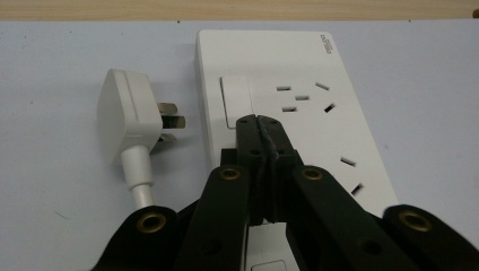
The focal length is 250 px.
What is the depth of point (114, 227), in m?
0.112
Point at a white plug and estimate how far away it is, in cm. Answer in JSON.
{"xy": [129, 117], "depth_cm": 9.6}
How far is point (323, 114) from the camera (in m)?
0.128
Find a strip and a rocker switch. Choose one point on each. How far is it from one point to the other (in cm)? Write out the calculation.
Strip: pixel (315, 72), depth ≈ 13.9 cm
Rocker switch: pixel (236, 101), depth ≈ 12.2 cm
Offset in the image plane ≈ 4.8 cm
Depth offset = 13.9 − 12.2 = 1.7 cm
Straight-line distance = √(offset in the image plane² + depth offset²) = √(4.8² + 1.7²) = 5.1 cm
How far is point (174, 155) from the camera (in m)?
0.131
